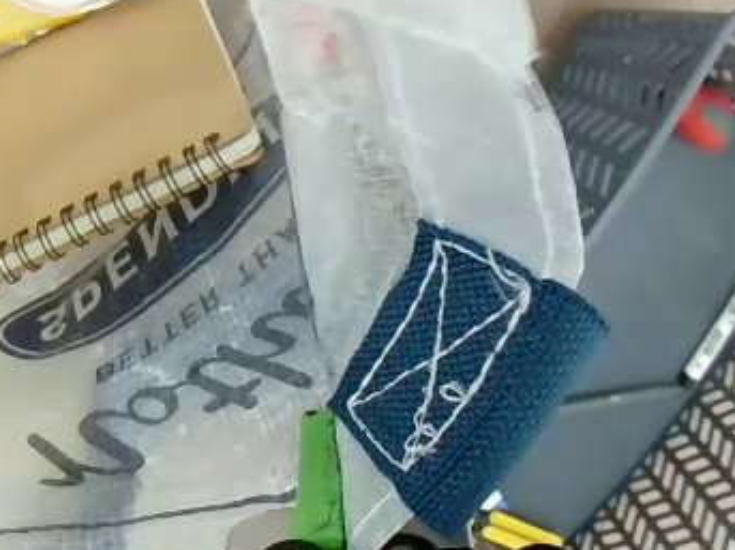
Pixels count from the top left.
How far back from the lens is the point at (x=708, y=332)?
Roughly 42.4 centimetres from the viewpoint.
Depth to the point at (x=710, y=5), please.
Somewhere near 36.5 centimetres.
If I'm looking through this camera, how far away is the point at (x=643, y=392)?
Roughly 42.7 centimetres from the viewpoint.
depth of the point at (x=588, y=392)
Around 42.3 centimetres.
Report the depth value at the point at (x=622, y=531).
About 44.7 centimetres from the camera.
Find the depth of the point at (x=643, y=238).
The depth is 39.9 centimetres.
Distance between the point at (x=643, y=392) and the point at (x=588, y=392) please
3.5 centimetres
